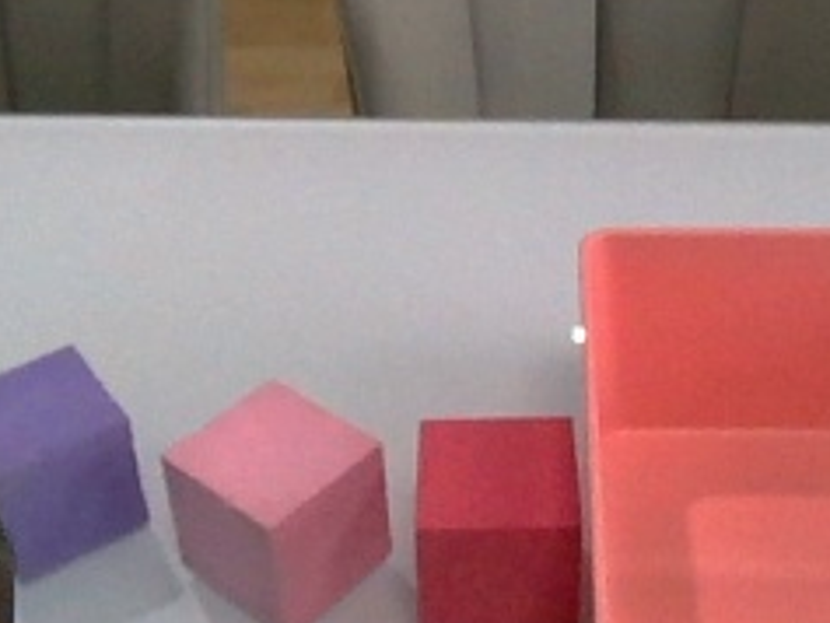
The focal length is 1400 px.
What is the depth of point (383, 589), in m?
0.558
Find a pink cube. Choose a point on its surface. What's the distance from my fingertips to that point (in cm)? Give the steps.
Where the fingertips would meet: at (583, 571), depth ≈ 10.0 cm
Pink cube: at (281, 484), depth ≈ 52.1 cm
Ahead = object depth − fingertip depth = 52.1 − 10.0 = 42.1 cm
Right of the fingertips ≈ -8.0 cm
Down from the fingertips ≈ 6.2 cm
Distance = √(ahead² + right² + down²) = √(42.1² + (-8.0)² + 6.2²) = 43.3 cm
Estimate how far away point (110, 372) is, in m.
0.677
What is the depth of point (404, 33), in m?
1.070
